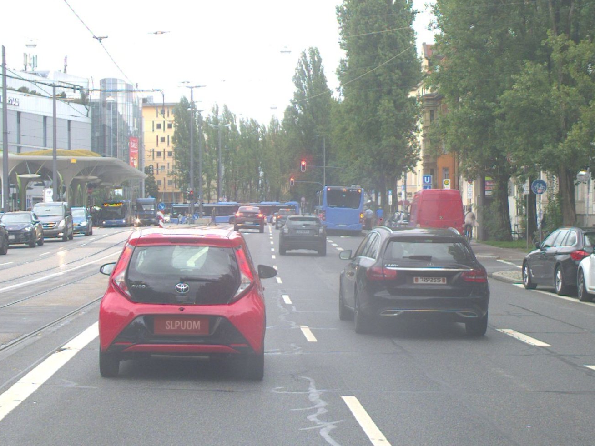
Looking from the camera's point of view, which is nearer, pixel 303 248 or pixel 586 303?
pixel 586 303

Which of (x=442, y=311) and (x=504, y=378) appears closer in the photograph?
(x=504, y=378)

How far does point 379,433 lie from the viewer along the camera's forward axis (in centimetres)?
1144

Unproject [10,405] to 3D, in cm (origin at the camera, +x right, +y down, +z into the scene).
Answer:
(-235, 148, 1266)

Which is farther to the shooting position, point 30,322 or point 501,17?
point 501,17

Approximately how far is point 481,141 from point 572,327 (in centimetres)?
4020

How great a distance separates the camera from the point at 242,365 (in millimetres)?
14728

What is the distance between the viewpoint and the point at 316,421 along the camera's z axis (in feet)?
40.4

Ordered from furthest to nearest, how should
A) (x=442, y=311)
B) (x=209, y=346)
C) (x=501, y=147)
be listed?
1. (x=501, y=147)
2. (x=442, y=311)
3. (x=209, y=346)

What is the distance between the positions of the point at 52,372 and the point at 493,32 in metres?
49.1

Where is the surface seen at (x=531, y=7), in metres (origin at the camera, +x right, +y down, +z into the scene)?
(9.62, -8.76, 64.33)

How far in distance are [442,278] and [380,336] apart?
1221mm

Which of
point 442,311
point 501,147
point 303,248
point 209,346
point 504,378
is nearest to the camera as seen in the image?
point 209,346

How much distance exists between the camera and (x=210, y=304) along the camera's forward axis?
565 inches

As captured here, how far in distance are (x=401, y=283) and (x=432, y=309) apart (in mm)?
520

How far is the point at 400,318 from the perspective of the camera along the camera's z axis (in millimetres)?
19896

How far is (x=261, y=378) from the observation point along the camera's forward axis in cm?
1458

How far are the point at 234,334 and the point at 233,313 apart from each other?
198mm

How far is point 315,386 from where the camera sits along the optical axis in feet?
48.8

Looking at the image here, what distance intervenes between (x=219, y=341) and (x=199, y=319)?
28cm

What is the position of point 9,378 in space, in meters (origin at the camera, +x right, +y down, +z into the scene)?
(-2.73, 1.47, 14.70)

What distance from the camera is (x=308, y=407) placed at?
13.3 m

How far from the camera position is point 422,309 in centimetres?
1990
